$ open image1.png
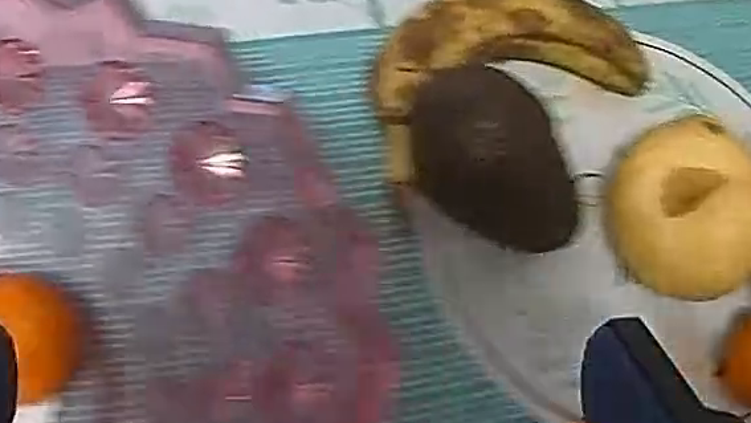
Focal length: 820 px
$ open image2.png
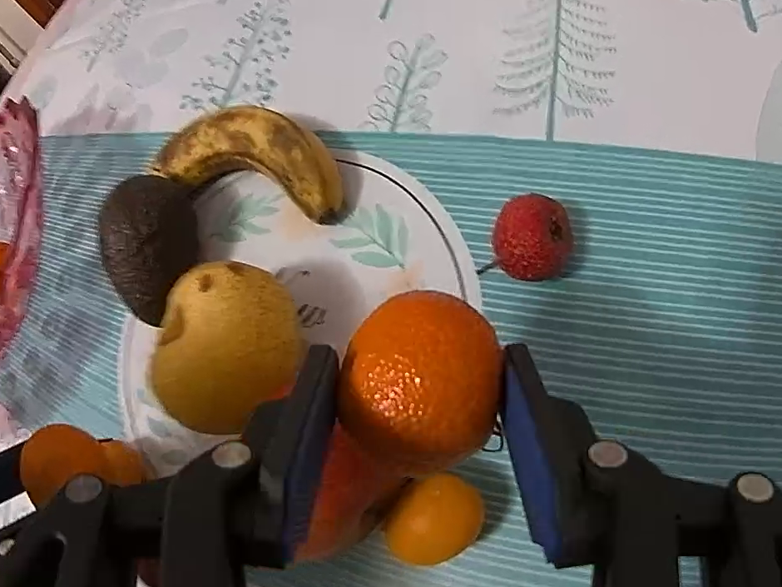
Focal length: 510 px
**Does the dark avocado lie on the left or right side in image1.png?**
right

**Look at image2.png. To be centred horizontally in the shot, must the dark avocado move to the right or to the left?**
right

